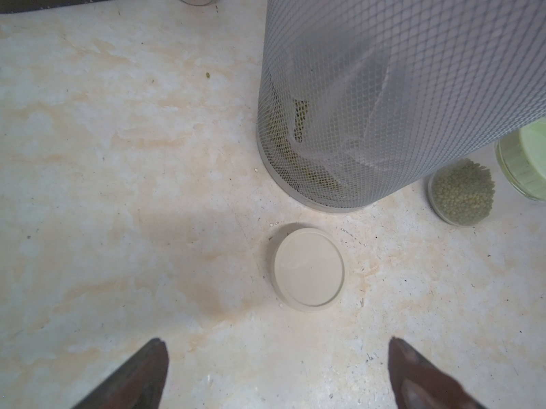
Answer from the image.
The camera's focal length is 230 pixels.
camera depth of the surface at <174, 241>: 226 mm
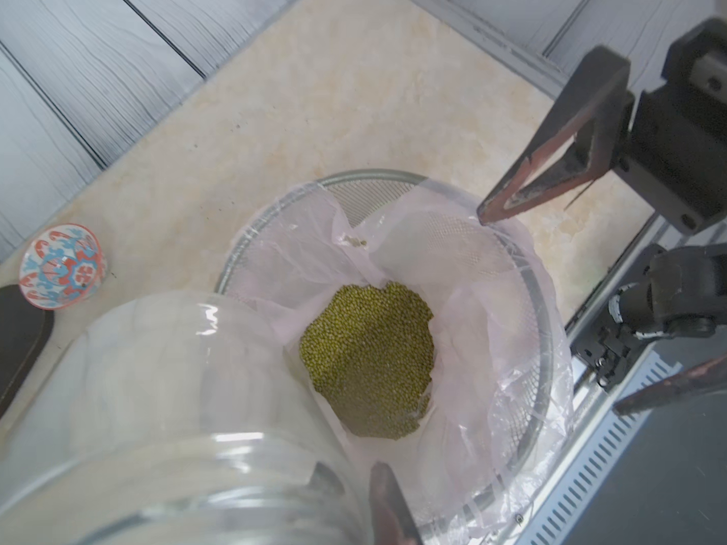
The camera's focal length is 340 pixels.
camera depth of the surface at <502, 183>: 174 mm
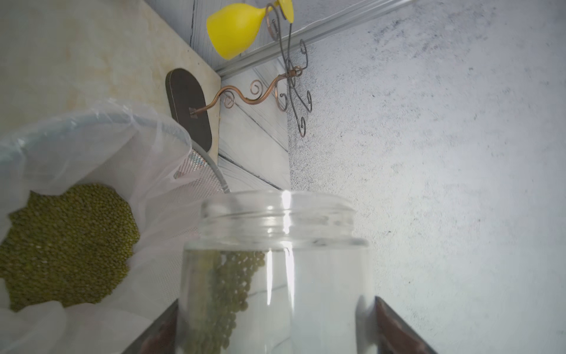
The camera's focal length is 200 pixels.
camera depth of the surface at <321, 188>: 546 mm
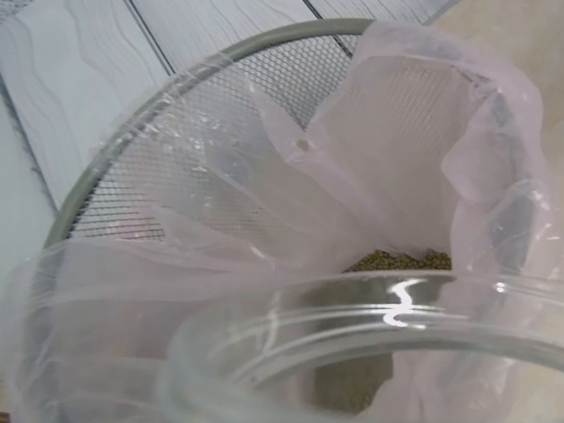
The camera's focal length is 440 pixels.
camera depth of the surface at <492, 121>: 177 mm
